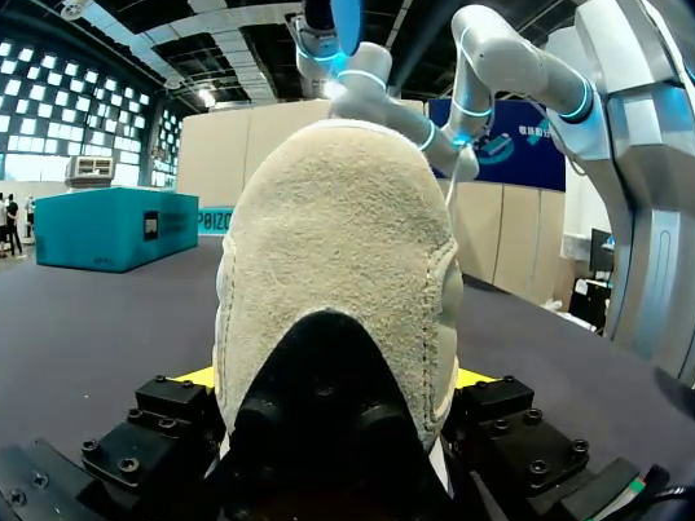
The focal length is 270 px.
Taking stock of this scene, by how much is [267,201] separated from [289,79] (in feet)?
23.079

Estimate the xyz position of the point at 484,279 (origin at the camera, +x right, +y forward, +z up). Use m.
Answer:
(1.267, 2.301, -0.177)

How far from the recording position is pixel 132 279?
307 millimetres

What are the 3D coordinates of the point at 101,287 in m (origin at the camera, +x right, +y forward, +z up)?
(-0.326, 0.253, -0.036)

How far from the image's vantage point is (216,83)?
5096mm

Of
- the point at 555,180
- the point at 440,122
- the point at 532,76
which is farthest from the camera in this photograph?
the point at 440,122

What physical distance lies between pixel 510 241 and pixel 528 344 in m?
2.418

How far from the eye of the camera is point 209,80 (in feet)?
16.107

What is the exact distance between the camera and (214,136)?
223.9 cm

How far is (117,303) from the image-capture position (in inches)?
8.71

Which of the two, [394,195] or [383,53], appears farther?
[383,53]

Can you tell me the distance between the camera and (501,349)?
7.94 inches

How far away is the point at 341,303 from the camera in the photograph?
0.057m

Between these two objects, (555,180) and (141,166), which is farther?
(141,166)

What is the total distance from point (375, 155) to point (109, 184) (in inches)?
137.33

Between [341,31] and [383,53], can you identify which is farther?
[383,53]

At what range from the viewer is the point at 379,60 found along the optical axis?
1.427ft

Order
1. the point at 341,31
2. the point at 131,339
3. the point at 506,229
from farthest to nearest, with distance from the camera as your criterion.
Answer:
the point at 506,229 → the point at 341,31 → the point at 131,339

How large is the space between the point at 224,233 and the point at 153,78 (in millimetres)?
6172

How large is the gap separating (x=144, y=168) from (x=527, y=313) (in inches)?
289.65

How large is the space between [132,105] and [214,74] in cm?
216.9

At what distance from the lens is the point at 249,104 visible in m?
5.956

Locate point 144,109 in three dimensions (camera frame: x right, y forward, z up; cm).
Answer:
(-496.2, 457.3, 376.9)
